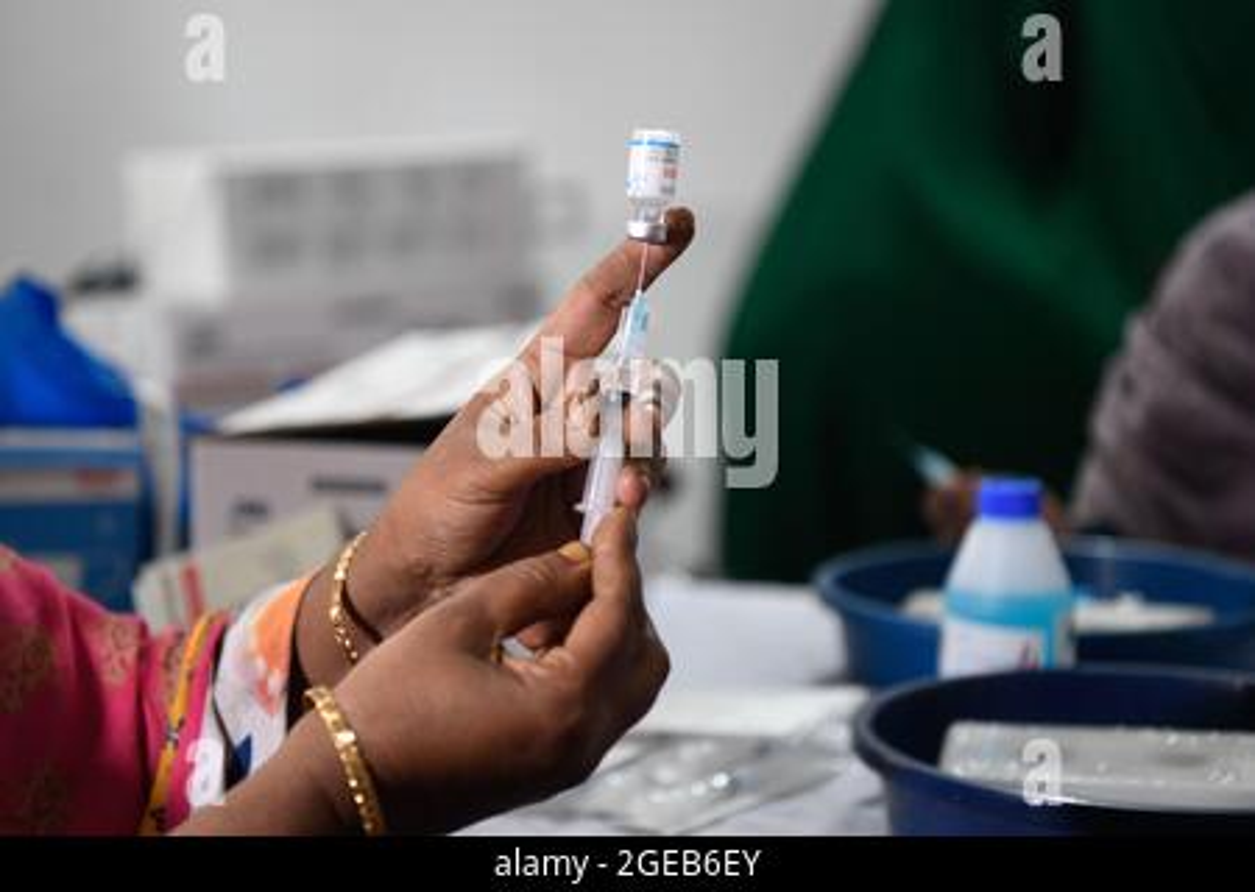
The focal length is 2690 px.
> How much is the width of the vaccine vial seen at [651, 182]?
It's about 16 millimetres across.
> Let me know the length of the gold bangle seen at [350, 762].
Somewhere around 54 millimetres.
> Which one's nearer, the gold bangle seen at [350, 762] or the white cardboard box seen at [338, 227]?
The gold bangle.
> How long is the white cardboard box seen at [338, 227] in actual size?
It's 403 millimetres long.
